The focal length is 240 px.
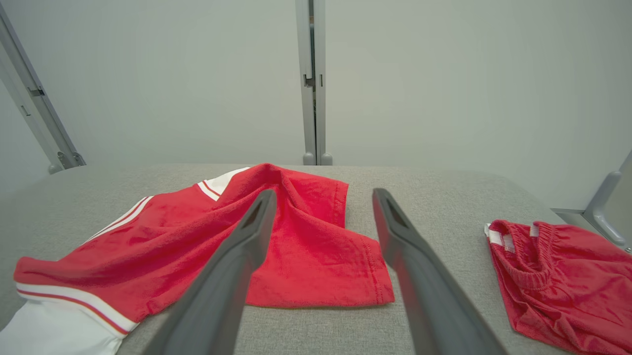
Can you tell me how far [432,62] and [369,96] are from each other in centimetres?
19.7

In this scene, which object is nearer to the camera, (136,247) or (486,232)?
(136,247)

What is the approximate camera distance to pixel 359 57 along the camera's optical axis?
27.98 inches

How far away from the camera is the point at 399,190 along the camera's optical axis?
43.1 centimetres

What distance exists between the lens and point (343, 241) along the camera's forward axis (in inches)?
11.20

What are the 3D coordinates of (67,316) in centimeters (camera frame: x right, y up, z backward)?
(-26.4, -15.0, -24.3)

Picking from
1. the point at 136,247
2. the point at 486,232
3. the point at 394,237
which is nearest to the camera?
the point at 394,237

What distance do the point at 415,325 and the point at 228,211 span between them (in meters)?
0.278

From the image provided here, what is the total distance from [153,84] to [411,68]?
2.732 ft

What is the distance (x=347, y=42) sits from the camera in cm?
69.6

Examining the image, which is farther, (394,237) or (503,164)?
(503,164)

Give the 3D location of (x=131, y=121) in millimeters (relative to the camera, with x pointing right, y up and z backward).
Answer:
(-684, 204, -886)

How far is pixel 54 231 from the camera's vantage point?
0.355m

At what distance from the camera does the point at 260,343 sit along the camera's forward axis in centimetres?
22.4

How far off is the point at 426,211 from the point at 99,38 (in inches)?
42.01

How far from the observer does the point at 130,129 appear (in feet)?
2.963

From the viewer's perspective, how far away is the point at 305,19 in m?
0.683

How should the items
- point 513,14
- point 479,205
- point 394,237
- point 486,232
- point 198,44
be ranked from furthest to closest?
point 198,44
point 513,14
point 479,205
point 486,232
point 394,237

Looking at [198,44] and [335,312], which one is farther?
[198,44]

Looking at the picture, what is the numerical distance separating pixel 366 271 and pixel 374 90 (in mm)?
624

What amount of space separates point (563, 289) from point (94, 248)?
52.7 centimetres

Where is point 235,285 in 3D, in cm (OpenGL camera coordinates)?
(-2.2, -3.1, -6.8)

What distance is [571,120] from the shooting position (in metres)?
0.701
